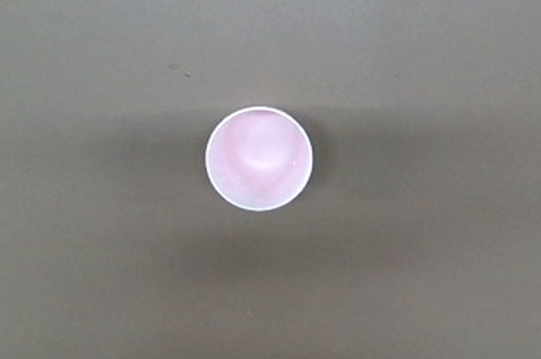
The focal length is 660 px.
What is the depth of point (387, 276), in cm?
58.1
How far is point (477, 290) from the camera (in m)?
0.585
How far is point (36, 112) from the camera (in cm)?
54.3
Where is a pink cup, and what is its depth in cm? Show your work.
Location: (260, 156)
Edges: (206, 159), (311, 159)
Span in pixels = 311 - 206 = 105 px
True span ≈ 8.4 cm
Depth = focal length * true span / span in pixels = 660 * 8.4 / 105 = 52.8 cm
